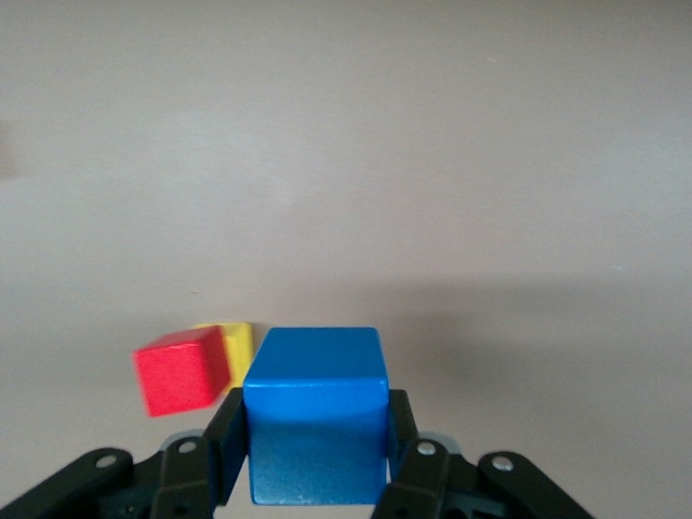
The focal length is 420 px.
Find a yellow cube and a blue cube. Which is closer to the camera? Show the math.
Yellow cube: pixel (240, 344), depth ≈ 35.5 cm
Blue cube: pixel (317, 389), depth ≈ 13.8 cm
Compare the depths: 13.8 < 35.5
Closer: blue cube
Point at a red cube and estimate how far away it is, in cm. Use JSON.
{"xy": [181, 372], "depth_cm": 28.0}
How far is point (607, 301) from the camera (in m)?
0.370
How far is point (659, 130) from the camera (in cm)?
35.5
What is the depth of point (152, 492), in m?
0.104
